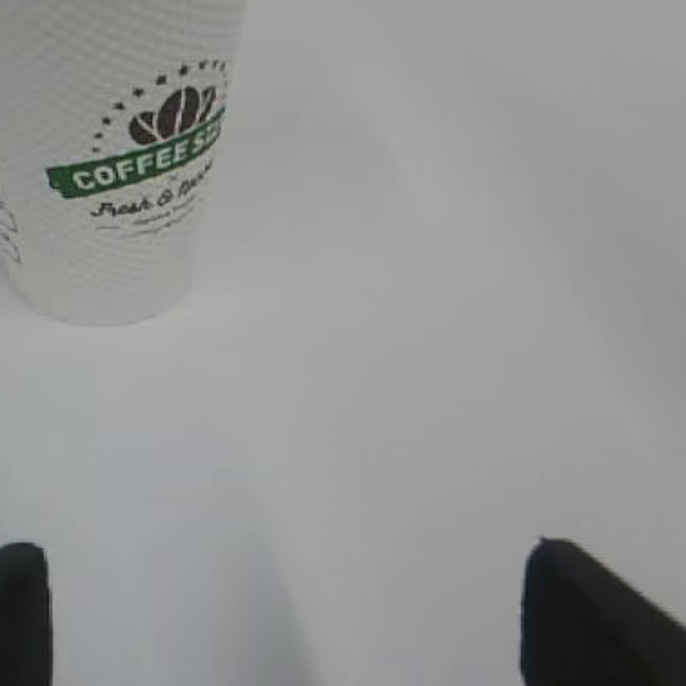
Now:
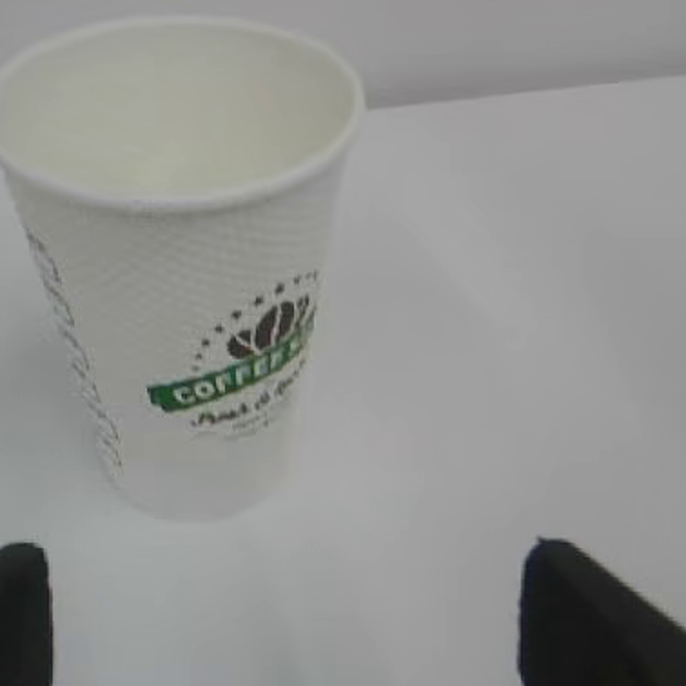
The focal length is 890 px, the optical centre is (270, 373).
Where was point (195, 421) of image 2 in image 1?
[95, 212]
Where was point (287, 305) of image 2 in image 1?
[192, 92]
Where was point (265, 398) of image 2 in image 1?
[168, 195]
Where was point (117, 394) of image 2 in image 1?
[14, 178]
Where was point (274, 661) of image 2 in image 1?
[167, 451]
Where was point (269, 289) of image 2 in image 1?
[173, 68]
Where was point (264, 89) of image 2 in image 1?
out of view
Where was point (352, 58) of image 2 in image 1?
out of view
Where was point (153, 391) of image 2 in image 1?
[51, 172]
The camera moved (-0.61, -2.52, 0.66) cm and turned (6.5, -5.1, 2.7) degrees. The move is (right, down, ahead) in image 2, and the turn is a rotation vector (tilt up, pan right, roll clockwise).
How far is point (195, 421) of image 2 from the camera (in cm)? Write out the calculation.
Same point in image 1: (95, 212)
Lens distortion: small
Without the rotation = (95, 212) rotated by (-6.5, 5.1, -2.7) degrees = (173, 322)
Parallax in y = 322 - 421 = -99 px
Pixels from centre = 322 - 373 = -51 px
Depth = (focal length * move down - pixels from centre * move ahead) / parallax = (890 * (-2.52) - (-51) * 0.66) / (-99) = (-2242.8 - (-33.66)) / (-99) = -2209.14 / (-99) = 22.3 cm
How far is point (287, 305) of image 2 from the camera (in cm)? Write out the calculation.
Same point in image 1: (192, 92)
Lens distortion: small
Without the rotation = (192, 92) rotated by (-6.5, 5.1, -2.7) degrees = (262, 203)
Parallax in y = 203 - 305 = -102 px
Pixels from centre = 203 - 373 = -170 px
Depth = (focal length * move down - pixels from centre * move ahead) / parallax = (890 * (-2.52) - (-170) * 0.66) / (-102) = (-2242.8 - (-112.2)) / (-102) = -2130.6 / (-102) = 20.9 cm
